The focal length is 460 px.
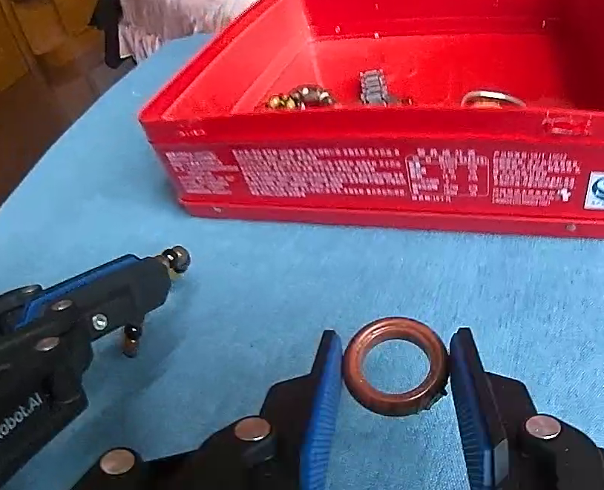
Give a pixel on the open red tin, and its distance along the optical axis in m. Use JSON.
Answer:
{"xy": [411, 173], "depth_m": 0.182}

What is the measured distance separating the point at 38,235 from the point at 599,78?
39.7 centimetres

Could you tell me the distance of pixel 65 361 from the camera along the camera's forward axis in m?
0.098

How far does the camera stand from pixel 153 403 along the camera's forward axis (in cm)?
18.7

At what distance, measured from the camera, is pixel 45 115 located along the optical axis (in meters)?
2.164

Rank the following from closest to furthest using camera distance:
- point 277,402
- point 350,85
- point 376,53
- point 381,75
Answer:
1. point 277,402
2. point 381,75
3. point 350,85
4. point 376,53

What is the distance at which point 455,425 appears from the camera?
144mm

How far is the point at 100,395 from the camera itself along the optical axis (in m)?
0.197

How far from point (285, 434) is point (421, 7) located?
352mm

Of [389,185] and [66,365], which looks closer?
[66,365]

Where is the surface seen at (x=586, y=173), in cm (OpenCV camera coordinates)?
(10.9, -2.7, 15.0)

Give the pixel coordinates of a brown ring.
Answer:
(396, 364)

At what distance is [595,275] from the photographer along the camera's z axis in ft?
0.532

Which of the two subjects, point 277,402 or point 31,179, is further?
point 31,179

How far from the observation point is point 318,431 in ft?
0.274

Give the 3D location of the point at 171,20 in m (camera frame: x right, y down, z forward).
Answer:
(-0.356, -0.557, 1.033)

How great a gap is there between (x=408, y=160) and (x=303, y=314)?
0.078 metres

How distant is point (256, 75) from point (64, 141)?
22.9 cm

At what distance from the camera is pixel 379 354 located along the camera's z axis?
6.79 inches
